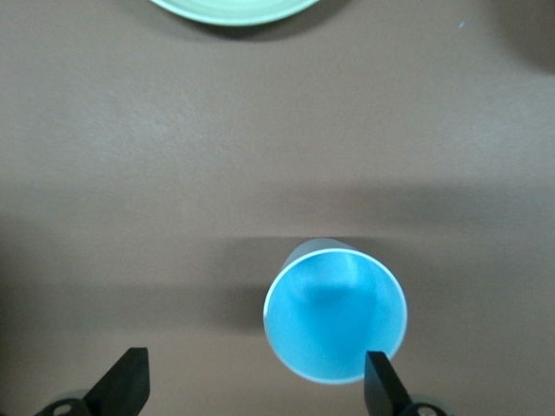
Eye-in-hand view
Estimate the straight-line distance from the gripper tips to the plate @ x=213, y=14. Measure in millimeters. Roughly 212 mm.
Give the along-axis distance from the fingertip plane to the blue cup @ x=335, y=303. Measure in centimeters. About 11.5 cm along the axis.
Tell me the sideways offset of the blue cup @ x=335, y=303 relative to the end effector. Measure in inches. It's 2.0 in right.
